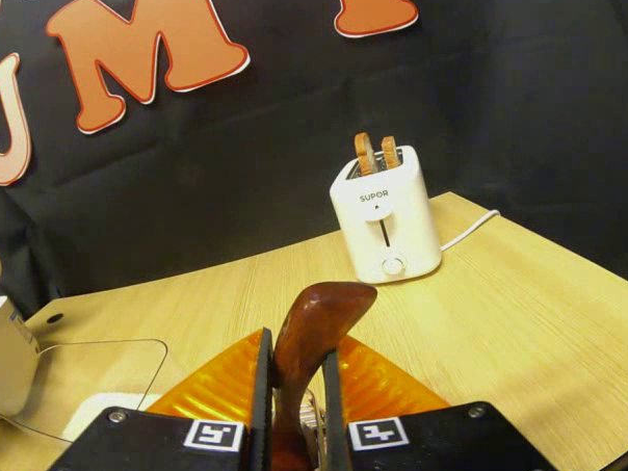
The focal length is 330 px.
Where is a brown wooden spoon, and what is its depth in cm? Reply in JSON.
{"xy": [330, 308], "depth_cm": 10.3}
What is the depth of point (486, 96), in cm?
61.9
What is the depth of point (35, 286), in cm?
75.7
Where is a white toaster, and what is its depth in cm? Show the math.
Location: (388, 214)
Edge pixels: (341, 228), (429, 206)
Span in pixels = √((429 - 341)² + (228 - 206)²) = 91 px
Real span ≈ 12.9 cm
Depth = focal length × real span / span in pixels = 330 × 12.9 / 91 = 46.8 cm
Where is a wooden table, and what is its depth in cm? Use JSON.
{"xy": [538, 344], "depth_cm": 23.7}
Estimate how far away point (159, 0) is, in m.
0.513
